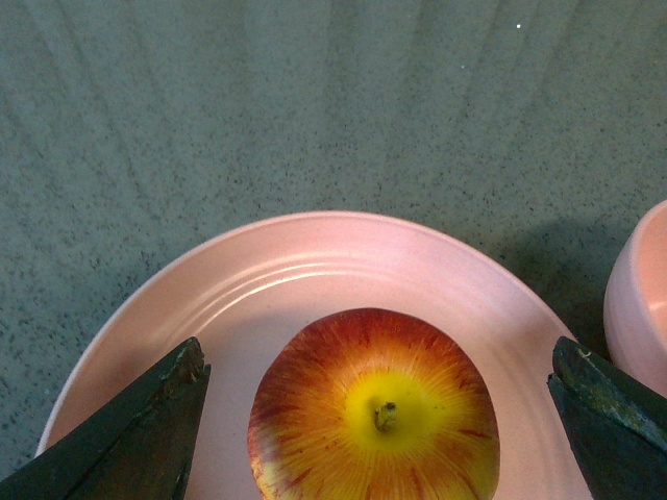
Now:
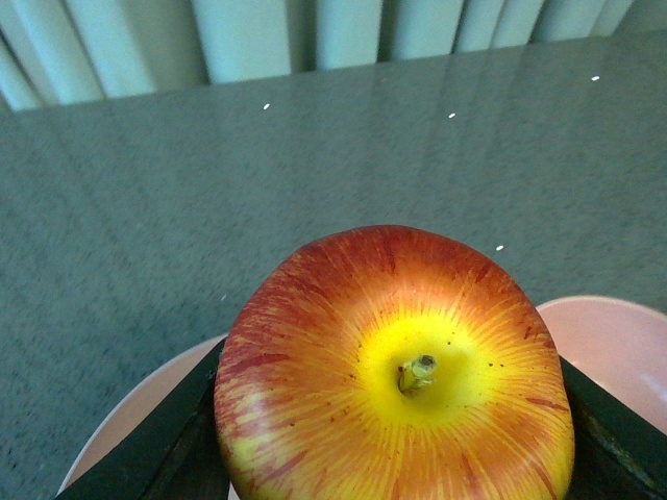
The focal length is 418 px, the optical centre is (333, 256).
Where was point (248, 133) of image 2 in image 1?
[291, 33]
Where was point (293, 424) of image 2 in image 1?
moved
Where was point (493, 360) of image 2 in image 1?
moved
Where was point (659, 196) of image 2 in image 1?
out of view
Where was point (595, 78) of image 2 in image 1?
out of view
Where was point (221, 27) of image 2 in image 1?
out of view
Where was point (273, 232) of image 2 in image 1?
[323, 130]
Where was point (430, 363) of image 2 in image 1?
moved
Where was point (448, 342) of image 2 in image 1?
moved
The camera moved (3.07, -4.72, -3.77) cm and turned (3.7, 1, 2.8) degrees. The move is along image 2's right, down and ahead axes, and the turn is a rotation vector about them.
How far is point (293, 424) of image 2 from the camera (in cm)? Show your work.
Match in image 1: it moved, so can't triangulate
Estimated depth ≈ 6.5 cm
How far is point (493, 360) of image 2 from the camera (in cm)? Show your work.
Match in image 1: it moved, so can't triangulate
Estimated depth ≈ 7.2 cm
